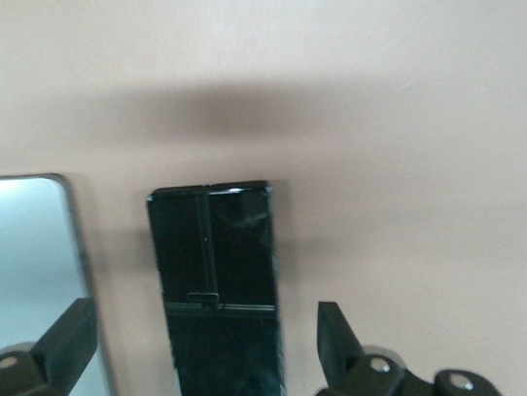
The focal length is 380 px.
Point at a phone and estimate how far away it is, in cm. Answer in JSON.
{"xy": [214, 240], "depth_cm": 22.6}
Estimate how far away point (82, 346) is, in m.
0.14
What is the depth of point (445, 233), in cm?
22.3
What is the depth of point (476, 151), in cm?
21.0
